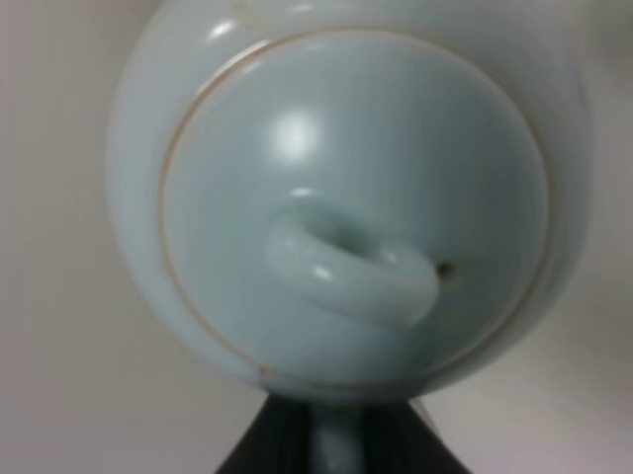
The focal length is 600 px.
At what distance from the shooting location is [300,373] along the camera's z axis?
4.39 inches

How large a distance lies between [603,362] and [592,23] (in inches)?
4.26

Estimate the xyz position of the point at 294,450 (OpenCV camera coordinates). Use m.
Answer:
(-0.004, 0.031, 0.088)

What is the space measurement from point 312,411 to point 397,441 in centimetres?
1.5

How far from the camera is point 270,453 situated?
0.087m

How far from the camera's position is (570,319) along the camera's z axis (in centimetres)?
20.1

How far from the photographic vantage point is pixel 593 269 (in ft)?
0.618

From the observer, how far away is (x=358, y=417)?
9.8 cm

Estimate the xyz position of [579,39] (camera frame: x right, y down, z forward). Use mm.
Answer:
(70, -55, 165)

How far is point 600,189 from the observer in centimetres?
17.7

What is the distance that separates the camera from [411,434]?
0.301 feet

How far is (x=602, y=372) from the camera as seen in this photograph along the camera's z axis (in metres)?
0.203

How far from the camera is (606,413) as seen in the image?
208 mm

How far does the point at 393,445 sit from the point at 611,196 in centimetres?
12.2

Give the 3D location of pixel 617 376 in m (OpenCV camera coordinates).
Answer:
(0.098, 0.045, 0.200)
